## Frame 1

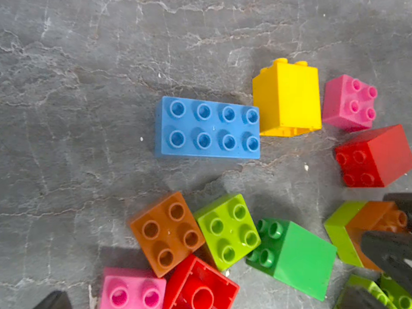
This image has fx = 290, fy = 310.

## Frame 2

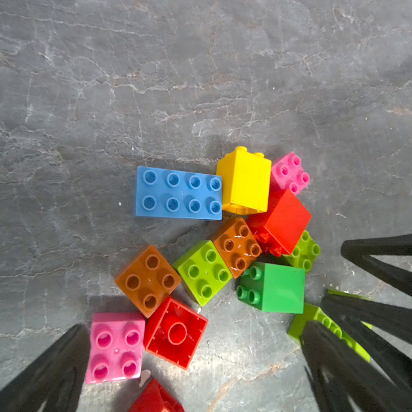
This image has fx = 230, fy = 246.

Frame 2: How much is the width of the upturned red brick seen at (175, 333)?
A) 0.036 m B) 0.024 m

A

